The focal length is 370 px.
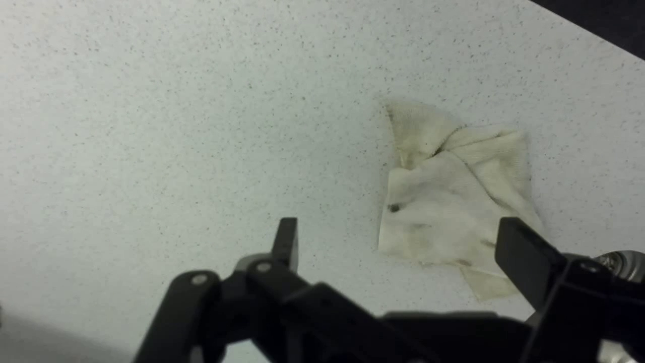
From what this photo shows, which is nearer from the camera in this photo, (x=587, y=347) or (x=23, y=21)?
(x=587, y=347)

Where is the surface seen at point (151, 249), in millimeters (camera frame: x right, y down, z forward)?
(-202, 79, 435)

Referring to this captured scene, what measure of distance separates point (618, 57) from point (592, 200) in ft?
0.456

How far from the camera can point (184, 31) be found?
317 mm

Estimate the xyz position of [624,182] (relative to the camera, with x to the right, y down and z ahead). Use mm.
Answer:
(290, 0, 356)

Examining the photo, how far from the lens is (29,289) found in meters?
0.474

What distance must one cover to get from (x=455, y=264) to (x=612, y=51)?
244mm

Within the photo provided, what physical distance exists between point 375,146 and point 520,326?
272mm

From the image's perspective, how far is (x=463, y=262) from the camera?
0.408 m

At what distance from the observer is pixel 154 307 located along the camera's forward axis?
0.480m

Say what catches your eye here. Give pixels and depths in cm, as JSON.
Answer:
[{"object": "towel", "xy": [438, 201], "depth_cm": 36.1}]

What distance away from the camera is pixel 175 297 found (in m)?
0.101

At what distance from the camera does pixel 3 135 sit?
374 mm

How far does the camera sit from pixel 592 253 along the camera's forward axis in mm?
396

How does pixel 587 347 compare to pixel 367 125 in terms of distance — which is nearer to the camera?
pixel 587 347

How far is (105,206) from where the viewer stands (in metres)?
0.410

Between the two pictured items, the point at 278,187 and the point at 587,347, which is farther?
the point at 278,187

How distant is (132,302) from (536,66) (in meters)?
0.522
